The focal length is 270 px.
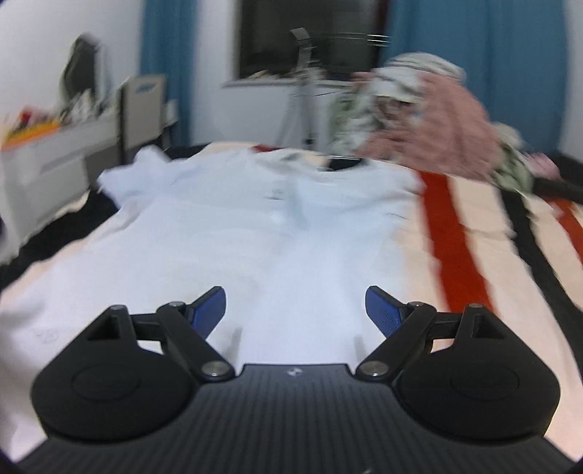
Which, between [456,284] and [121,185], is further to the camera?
[121,185]

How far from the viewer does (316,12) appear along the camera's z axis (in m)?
1.377

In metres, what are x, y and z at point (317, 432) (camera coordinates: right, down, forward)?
(0.004, 0.038, 0.039)

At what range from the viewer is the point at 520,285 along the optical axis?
0.279m

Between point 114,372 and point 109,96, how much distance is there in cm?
205.4

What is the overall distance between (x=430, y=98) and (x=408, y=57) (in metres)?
0.390

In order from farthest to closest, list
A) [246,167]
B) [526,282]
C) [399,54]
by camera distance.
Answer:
[399,54]
[246,167]
[526,282]

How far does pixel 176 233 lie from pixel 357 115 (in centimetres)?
107.3

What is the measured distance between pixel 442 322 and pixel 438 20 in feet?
5.822

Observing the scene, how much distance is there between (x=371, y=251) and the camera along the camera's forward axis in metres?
0.314

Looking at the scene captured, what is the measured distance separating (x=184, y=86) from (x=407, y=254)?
1.906 metres

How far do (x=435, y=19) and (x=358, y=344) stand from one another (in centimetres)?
175.1

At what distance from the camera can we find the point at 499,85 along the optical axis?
1.152m

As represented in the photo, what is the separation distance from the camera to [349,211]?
1.331 feet

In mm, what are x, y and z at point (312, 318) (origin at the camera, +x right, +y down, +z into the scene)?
(14, 80, 226)

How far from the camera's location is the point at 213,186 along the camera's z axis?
461 millimetres

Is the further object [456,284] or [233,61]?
[233,61]

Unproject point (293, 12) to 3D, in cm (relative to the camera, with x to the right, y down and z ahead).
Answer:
(-1.8, -143.1, 140.2)

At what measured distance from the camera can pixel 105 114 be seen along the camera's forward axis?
4.402 feet

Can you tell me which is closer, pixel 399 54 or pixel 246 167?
pixel 246 167

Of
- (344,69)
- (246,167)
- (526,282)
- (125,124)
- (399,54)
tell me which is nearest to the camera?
(526,282)

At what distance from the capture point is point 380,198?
44.7 centimetres

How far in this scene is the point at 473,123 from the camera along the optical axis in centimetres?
91.0
